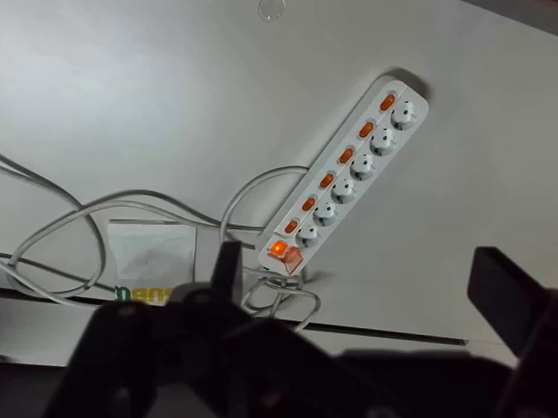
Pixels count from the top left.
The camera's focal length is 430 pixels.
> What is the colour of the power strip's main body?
The main body of the power strip is white.
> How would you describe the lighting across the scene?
The lighting is rather dim and uneven, with the foreground at the bottom in deep shadow.
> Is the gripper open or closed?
It is open.
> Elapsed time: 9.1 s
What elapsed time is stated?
9.1 seconds
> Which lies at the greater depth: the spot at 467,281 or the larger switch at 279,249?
The spot at 467,281.
